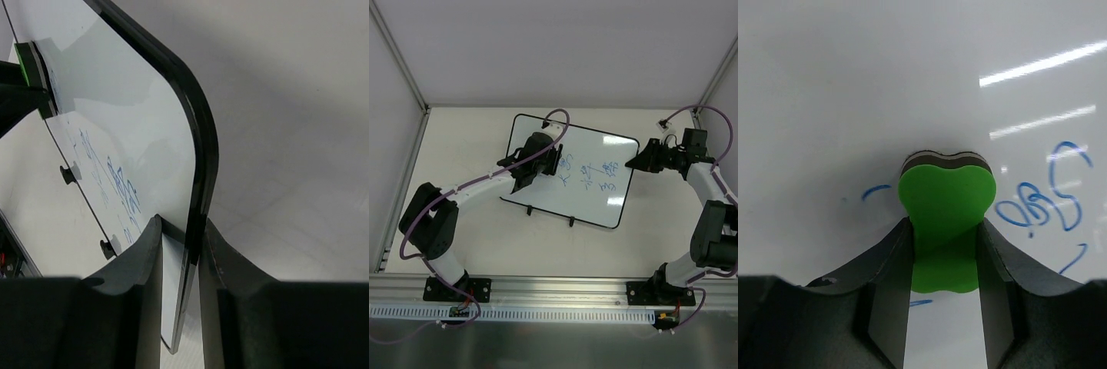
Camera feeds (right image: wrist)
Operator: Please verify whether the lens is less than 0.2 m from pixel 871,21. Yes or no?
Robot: yes
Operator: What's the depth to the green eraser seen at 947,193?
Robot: 0.120 m
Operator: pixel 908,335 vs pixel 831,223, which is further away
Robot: pixel 908,335
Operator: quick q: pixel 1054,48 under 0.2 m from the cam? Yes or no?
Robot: yes
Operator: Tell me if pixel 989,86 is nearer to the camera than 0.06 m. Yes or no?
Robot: no
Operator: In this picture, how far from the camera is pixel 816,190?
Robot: 0.135 m
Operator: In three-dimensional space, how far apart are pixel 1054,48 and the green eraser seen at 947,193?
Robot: 0.071 m
